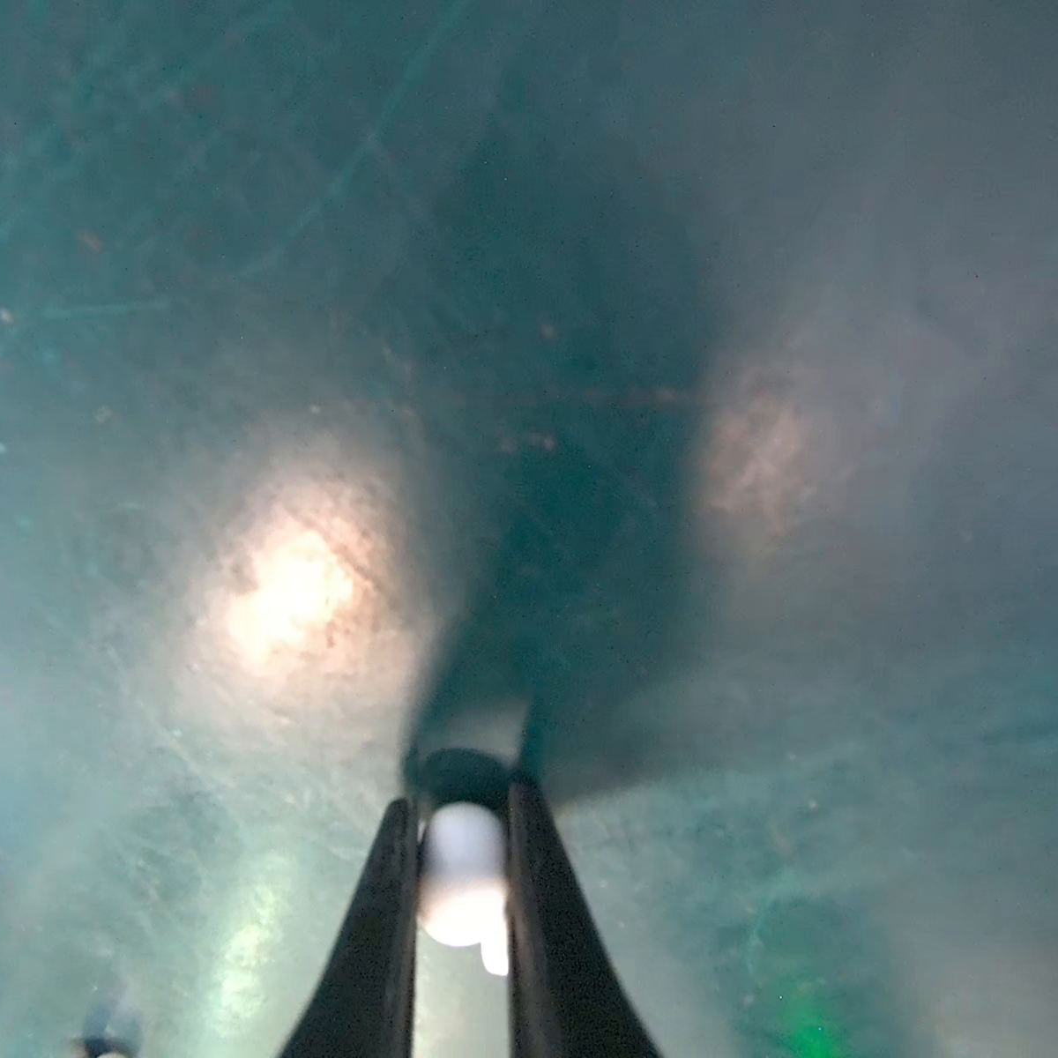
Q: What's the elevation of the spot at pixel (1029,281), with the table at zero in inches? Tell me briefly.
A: The spot at pixel (1029,281) is 0.0 inches above the table.
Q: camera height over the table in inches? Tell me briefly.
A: The lens's height over the table is 2.4 inches.
